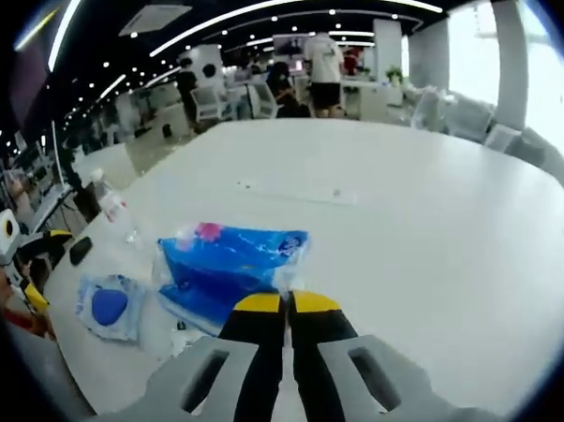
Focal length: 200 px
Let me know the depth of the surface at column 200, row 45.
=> 130.6 inches
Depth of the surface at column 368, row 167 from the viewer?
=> 17.9 inches
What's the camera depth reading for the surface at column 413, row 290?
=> 8.1 inches
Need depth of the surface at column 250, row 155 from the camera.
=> 22.9 inches
